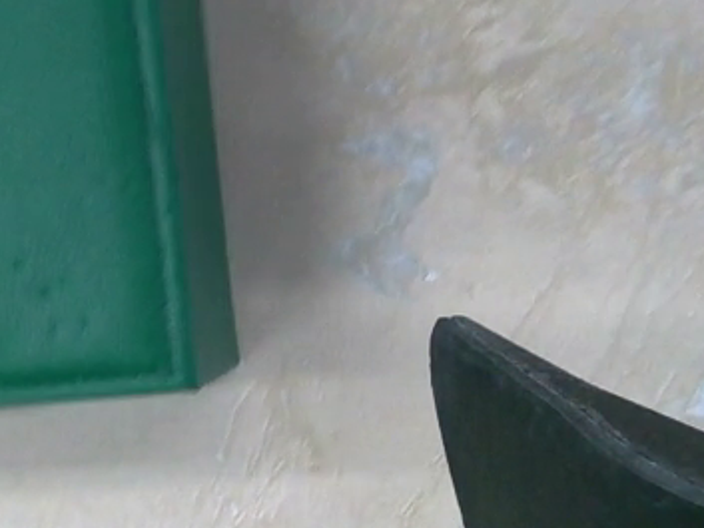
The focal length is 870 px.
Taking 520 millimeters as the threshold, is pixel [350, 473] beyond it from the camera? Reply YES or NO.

NO.

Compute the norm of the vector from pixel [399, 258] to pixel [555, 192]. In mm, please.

About 55 millimeters.

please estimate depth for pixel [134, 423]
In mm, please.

About 300 millimeters.

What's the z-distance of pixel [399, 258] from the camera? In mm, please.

About 302 millimeters.

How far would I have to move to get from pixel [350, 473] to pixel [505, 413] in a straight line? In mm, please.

About 187 millimeters.

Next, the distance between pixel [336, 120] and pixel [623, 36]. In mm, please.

About 97 millimeters.

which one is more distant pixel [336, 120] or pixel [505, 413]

Pixel [336, 120].

